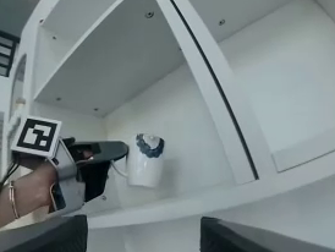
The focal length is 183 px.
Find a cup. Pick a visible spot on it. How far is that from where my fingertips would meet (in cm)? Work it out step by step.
Where the fingertips would meet: at (133, 208), depth ≈ 10.7 cm
Cup: at (145, 162), depth ≈ 32.3 cm
Ahead = object depth - fingertip depth = 32.3 - 10.7 = 21.6 cm
Right of the fingertips ≈ 1.0 cm
Down from the fingertips ≈ 1.9 cm
Straight-line distance = sqrt(ahead^2 + right^2 + down^2) = sqrt(21.6^2 + 1.0^2 + 1.9^2) = 21.7 cm
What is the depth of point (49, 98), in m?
0.455
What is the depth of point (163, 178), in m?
0.446
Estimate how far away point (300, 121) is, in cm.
28.4
